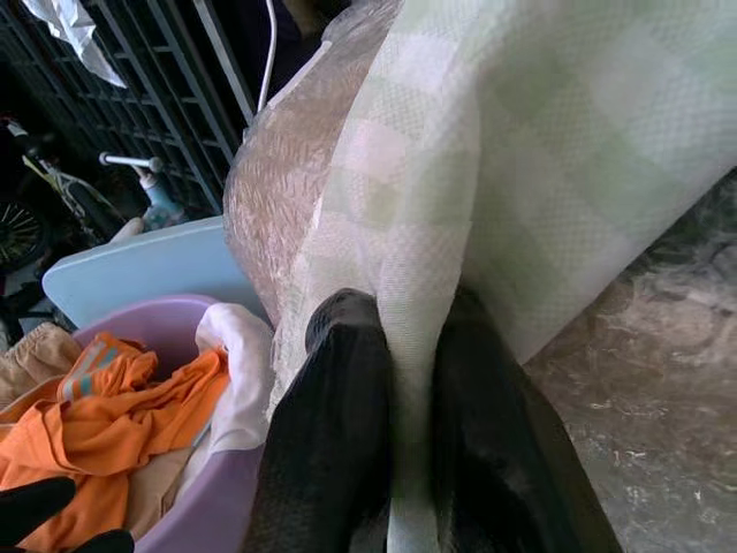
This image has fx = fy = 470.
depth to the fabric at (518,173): 76mm
